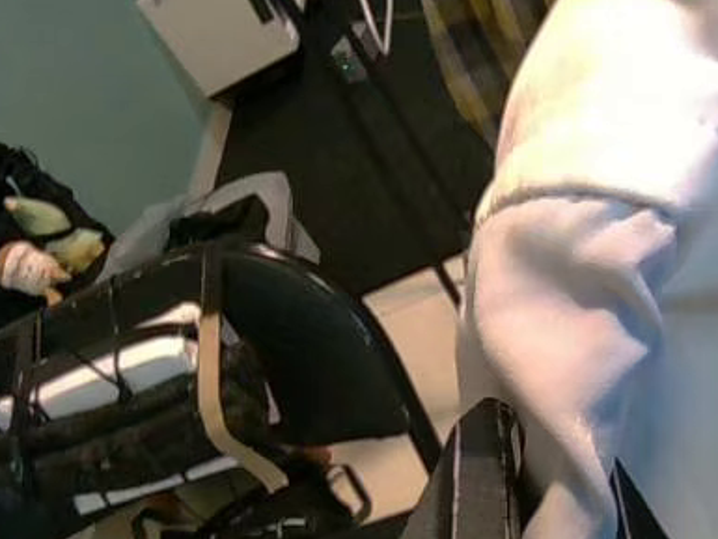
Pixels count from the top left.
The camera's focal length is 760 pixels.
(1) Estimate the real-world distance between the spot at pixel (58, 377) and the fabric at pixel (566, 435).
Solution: It's about 57.3 centimetres.
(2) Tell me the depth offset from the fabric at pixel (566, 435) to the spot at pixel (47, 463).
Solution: It's 50.2 centimetres deeper.
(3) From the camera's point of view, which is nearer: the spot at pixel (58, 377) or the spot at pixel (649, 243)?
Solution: The nearer one is the spot at pixel (649, 243).
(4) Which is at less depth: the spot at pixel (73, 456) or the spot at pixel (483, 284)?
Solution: The nearer one is the spot at pixel (483, 284).
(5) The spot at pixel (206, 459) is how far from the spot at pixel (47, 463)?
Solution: Estimated: 12.2 centimetres.
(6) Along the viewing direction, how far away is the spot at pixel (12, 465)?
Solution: About 58.5 centimetres from the camera.
